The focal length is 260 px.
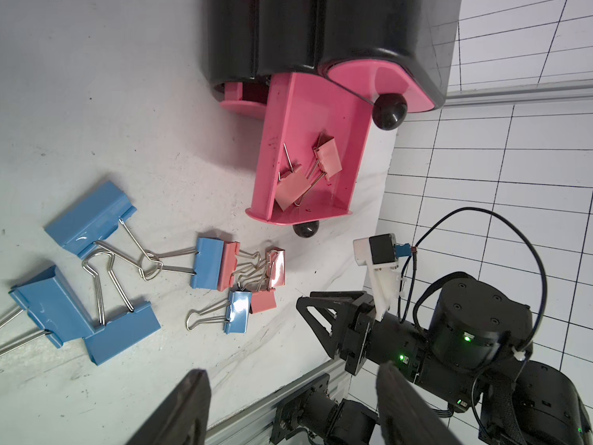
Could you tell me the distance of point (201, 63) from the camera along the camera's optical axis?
24.8 cm

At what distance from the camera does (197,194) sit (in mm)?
269

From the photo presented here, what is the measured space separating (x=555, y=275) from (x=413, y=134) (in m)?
0.482

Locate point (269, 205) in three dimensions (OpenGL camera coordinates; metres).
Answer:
(-0.023, 0.013, -0.223)

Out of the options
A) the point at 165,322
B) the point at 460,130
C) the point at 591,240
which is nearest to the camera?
the point at 165,322

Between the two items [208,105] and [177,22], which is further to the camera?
[208,105]

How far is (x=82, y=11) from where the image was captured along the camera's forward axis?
171 mm

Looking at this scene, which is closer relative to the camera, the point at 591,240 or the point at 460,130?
the point at 591,240

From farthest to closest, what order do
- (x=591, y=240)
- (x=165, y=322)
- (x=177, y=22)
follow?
(x=591, y=240) → (x=165, y=322) → (x=177, y=22)

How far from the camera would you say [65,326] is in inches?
7.05

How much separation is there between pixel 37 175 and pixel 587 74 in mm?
952

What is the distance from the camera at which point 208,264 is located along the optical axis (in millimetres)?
279

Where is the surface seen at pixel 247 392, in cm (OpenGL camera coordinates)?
(-7.6, -24.5, -39.8)

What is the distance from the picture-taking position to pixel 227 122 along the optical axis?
28.5 cm

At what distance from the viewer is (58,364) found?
189 millimetres

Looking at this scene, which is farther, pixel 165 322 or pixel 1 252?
pixel 165 322

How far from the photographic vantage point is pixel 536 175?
26.38 inches

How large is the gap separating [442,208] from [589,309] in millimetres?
348

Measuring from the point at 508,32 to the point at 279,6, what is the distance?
635 mm

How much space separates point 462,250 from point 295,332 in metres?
0.520

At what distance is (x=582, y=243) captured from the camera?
0.610m

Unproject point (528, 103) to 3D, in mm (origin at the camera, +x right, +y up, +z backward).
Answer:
(577, 278, -697)

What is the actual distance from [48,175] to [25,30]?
0.263 feet
